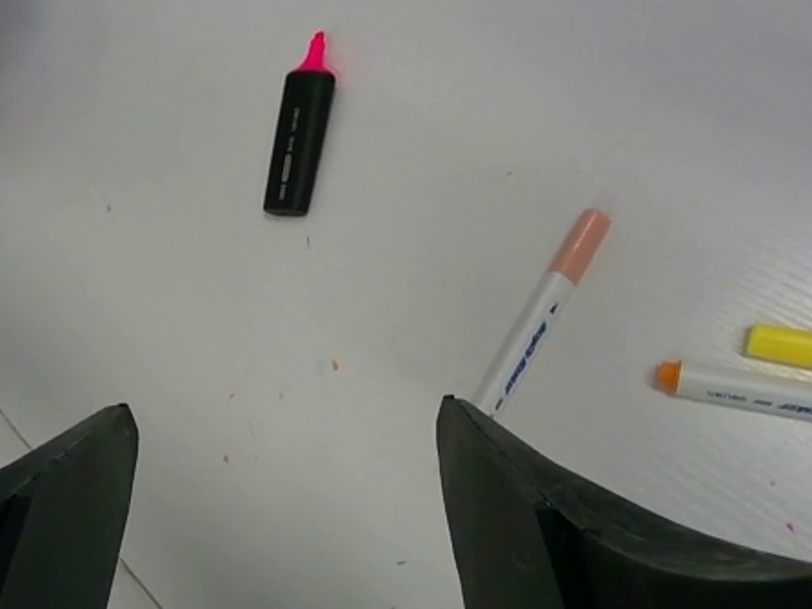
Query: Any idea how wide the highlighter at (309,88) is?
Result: 2.4 cm.
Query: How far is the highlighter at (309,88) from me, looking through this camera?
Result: 35.7 cm.
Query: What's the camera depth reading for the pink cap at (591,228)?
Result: 28.9 cm.
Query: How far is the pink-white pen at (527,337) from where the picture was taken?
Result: 29.1 cm.
